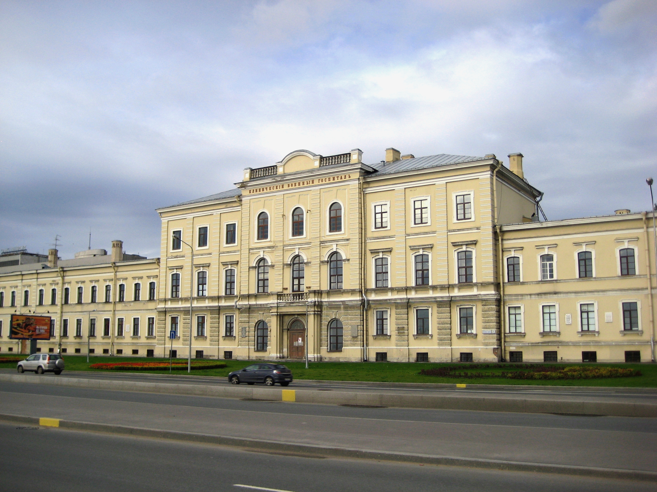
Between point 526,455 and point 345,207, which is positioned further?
point 345,207

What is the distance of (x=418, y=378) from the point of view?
32.4 metres

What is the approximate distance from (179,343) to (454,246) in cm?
2908

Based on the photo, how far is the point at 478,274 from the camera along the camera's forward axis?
1785 inches

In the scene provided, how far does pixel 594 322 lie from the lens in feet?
137

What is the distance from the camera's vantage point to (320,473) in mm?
10211

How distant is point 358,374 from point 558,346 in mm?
15633

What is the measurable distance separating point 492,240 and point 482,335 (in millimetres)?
7037

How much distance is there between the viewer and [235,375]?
3259cm

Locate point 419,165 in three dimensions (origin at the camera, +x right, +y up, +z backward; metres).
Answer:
(7.75, 6.82, -51.41)

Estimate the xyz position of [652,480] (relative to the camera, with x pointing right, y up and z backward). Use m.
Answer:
(5.09, -3.70, -9.52)

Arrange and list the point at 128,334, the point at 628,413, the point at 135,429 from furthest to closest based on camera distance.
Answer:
the point at 128,334 → the point at 628,413 → the point at 135,429

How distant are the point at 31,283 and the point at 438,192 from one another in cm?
5645

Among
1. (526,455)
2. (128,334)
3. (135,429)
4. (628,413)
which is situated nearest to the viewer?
(526,455)

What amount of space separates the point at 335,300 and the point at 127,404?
107 ft

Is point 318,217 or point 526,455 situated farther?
point 318,217

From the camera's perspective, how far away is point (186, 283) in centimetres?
6028

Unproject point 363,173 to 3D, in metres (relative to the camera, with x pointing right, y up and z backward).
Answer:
(2.93, 6.08, -51.03)

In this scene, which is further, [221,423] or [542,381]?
[542,381]

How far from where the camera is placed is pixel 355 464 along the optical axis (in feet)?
35.8

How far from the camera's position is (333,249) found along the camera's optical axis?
51.5 m

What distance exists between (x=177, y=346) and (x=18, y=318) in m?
15.0

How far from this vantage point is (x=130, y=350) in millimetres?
66188
